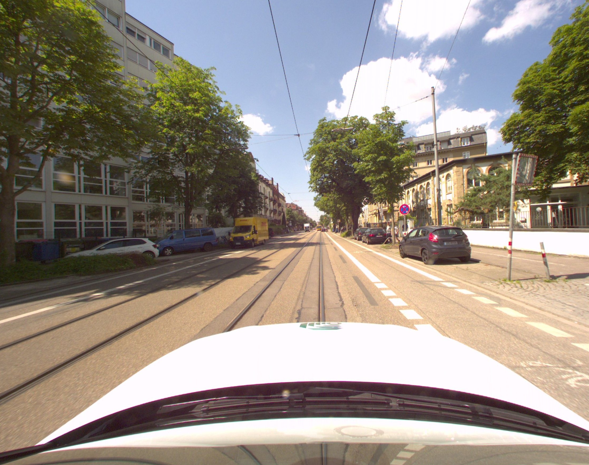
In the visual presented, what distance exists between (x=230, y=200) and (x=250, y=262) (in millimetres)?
21921

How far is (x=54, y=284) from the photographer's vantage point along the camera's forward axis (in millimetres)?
9489

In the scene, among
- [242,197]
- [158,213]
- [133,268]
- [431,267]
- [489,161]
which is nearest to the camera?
[431,267]

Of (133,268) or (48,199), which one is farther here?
(48,199)

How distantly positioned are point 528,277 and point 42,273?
1643 centimetres

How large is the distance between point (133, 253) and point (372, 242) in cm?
1824

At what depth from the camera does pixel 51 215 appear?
21.2 m

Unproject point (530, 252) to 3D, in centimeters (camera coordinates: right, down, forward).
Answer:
(980, 84, 984)

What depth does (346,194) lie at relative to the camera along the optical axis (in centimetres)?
3438

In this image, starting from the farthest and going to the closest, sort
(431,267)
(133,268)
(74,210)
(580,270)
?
(74,210), (133,268), (431,267), (580,270)

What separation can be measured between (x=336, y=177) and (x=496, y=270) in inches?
1213

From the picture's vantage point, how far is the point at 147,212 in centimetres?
3117

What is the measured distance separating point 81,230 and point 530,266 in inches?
1141

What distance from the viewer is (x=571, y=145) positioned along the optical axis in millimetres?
15040

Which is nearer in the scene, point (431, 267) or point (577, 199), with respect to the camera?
point (431, 267)

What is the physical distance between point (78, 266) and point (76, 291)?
13.7ft

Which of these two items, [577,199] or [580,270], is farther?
[577,199]

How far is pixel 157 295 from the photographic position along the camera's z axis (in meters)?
6.77

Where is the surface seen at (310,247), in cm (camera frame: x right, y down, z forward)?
(135, 113, 2029)

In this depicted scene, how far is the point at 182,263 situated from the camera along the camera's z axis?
13.7 meters

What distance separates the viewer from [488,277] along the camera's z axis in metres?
6.59

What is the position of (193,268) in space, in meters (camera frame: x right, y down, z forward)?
(-4.22, 1.51, 11.42)

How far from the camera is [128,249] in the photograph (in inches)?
574
